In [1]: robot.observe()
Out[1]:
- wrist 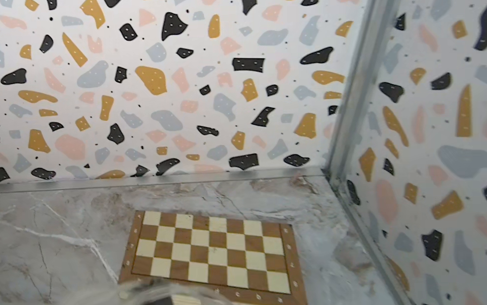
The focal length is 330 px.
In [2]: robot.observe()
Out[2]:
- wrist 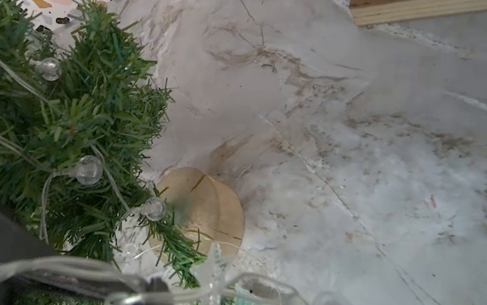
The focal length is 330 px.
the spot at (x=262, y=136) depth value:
0.39 meters
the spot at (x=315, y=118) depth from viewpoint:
0.37 meters
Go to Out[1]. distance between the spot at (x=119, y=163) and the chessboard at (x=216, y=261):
0.27 meters
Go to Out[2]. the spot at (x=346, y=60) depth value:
0.37 meters
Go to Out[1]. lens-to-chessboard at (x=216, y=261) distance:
0.48 meters
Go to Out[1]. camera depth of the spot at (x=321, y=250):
0.56 meters
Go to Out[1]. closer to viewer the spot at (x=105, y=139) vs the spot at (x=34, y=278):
the spot at (x=34, y=278)
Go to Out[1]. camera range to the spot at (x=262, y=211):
0.60 meters
